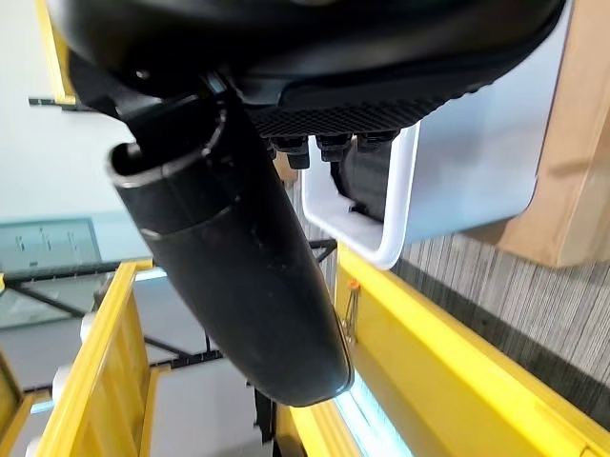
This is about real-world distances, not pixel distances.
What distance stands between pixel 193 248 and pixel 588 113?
0.58 m

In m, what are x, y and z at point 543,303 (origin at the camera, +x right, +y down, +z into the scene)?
(0.538, 0.149, 0.651)

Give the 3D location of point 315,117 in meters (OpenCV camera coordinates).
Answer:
(0.002, -0.028, 0.068)

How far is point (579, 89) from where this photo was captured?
0.41 metres

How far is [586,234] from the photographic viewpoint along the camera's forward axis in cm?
43.5

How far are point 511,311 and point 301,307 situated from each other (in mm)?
853

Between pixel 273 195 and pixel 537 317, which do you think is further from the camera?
pixel 537 317

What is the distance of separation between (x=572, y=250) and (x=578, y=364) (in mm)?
321

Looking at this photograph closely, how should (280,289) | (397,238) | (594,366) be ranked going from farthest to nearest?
(594,366) > (397,238) > (280,289)

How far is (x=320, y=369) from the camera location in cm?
8.4

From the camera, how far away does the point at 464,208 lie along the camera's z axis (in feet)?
1.34

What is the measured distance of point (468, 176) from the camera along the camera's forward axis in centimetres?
39.9

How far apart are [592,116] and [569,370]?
528 mm

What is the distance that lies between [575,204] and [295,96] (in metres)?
0.56

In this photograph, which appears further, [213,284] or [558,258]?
[558,258]

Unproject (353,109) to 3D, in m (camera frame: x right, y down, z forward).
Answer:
(0.011, -0.029, 0.066)

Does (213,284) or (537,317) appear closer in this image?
(213,284)

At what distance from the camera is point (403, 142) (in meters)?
0.34

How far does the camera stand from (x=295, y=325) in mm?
72

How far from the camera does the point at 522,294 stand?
69.3cm

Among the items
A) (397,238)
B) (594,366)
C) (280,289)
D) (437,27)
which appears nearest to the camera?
(437,27)

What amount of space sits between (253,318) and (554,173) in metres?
0.57

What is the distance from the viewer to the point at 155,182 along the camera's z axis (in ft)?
0.16
